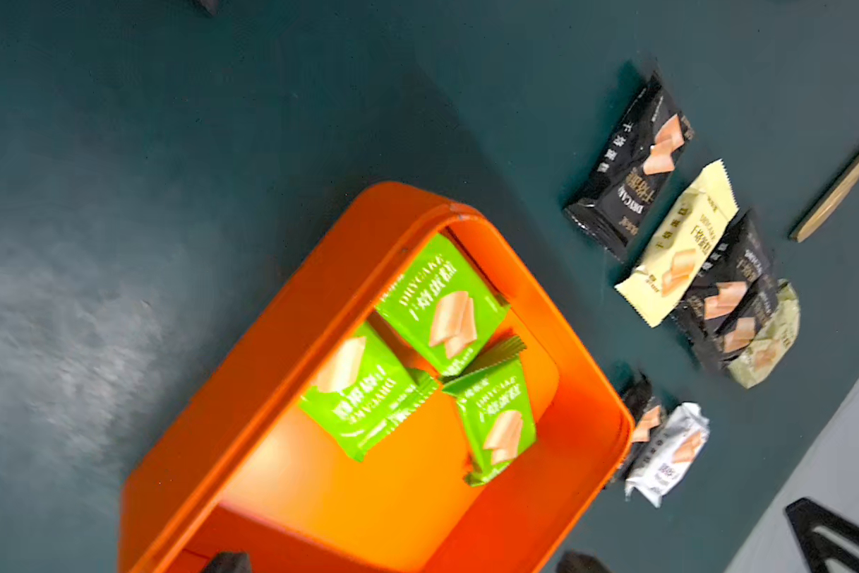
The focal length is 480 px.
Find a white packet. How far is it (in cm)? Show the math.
Pixel: (661, 467)
Edges: (641, 493), (701, 412)
Size in pixels = √((701 - 641)² + (493 - 412)²) = 101 px
Real size ≈ 7.5 cm
Depth = focal length × real size / size in pixels = 480 × 7.5 / 101 = 35.6 cm
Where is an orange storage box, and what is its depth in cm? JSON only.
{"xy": [397, 559], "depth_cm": 27.6}
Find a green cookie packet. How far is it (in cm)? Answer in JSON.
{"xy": [491, 396], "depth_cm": 24.6}
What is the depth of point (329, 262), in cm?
18.1
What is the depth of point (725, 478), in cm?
44.7
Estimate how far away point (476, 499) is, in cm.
28.9
